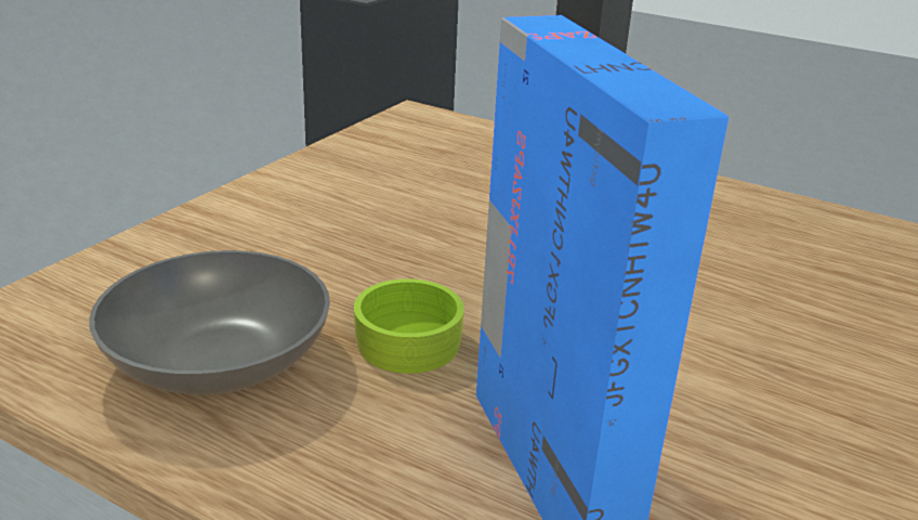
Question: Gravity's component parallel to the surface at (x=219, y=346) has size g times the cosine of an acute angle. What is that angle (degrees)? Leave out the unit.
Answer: 90

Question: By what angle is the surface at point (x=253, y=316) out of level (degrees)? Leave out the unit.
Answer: 30

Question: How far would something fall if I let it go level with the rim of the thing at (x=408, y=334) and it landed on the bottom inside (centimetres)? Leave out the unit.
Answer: 2.4

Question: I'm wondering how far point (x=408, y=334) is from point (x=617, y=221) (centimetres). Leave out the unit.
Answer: 24.0

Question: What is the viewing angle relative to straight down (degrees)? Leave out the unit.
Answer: 61

